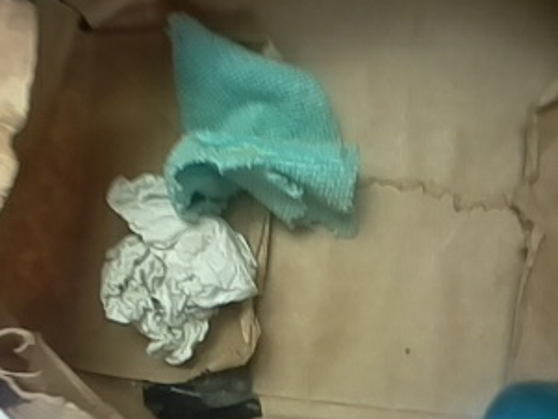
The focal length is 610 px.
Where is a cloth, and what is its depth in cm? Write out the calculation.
Pixel: (173, 271)
Edges: (113, 319), (201, 219)
Size in the image = √((201 − 113)² + (319 − 219)²) = 133 px
Real size ≈ 5.1 cm
Depth = focal length × real size / size in the image = 610 × 5.1 / 133 = 23.4 cm
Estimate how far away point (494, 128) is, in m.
0.247
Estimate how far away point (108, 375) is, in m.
0.254
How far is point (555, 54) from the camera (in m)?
0.242
